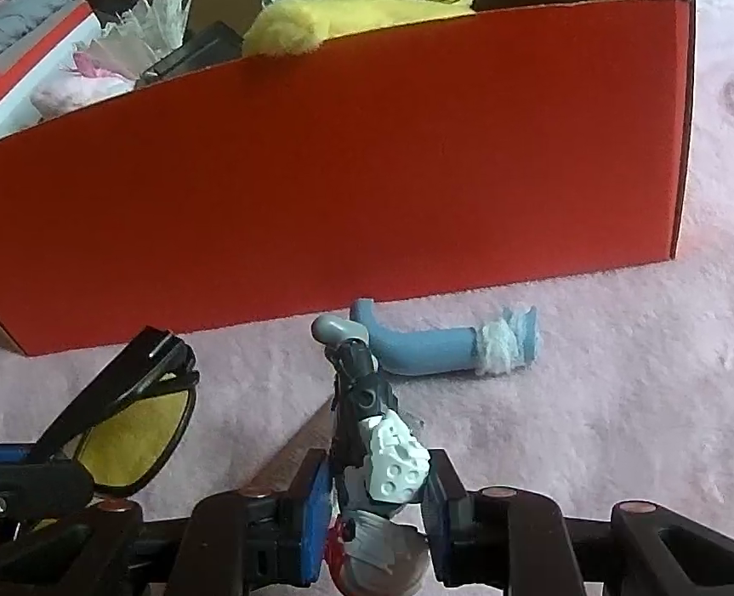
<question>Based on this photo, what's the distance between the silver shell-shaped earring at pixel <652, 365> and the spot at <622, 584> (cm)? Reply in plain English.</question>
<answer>This image doesn't seem to have a silver shell-shaped earring in it.</answer>
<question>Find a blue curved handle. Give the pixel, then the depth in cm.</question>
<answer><438, 346>, 22.9 cm</answer>
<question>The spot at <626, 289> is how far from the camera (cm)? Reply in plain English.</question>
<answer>Looks like 24.8 cm.</answer>
